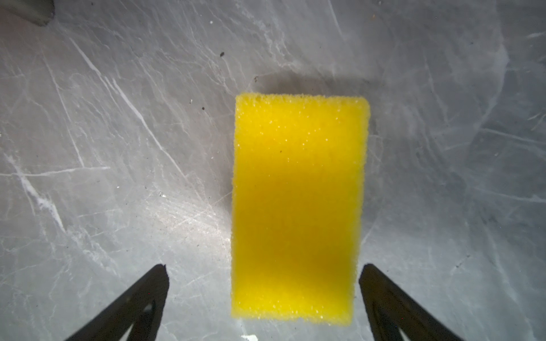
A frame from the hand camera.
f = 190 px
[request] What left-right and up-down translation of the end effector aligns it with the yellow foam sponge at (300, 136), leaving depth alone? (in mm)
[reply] Right 17 millimetres, then up 55 millimetres.
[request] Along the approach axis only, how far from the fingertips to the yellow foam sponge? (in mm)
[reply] Roughly 39 millimetres.
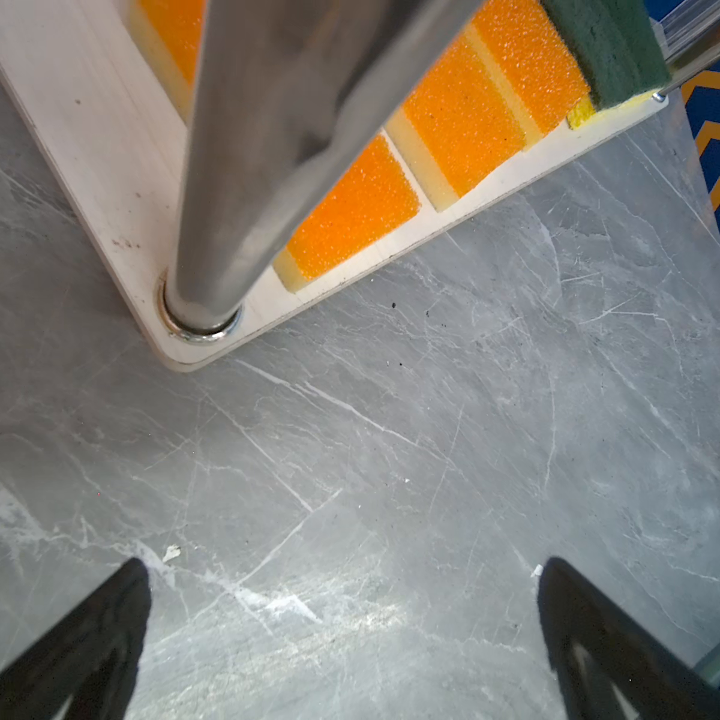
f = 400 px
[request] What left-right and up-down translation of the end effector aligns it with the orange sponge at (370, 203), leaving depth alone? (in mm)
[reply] Right 10 millimetres, then up 64 millimetres.
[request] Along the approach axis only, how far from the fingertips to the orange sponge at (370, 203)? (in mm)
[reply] Roughly 119 millimetres.
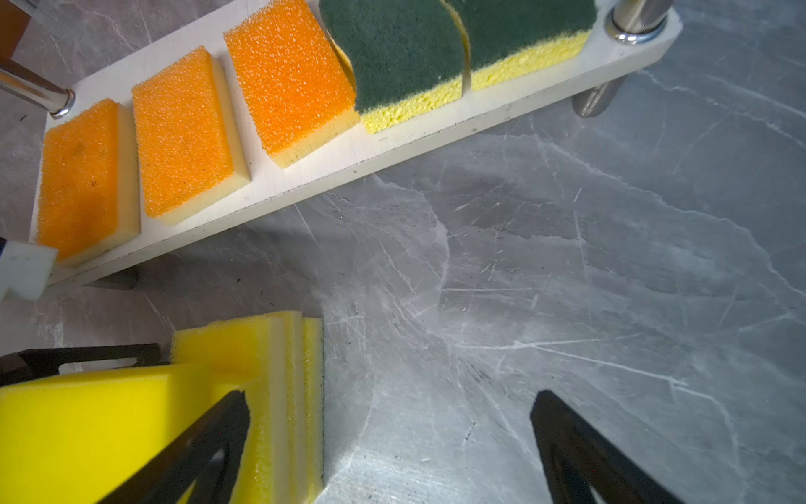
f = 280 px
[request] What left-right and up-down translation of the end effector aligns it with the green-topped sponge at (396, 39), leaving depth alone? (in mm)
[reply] Left 1 millimetre, then up 117 millimetres.
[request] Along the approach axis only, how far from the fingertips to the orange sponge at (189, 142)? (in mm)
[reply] Roughly 145 millimetres.
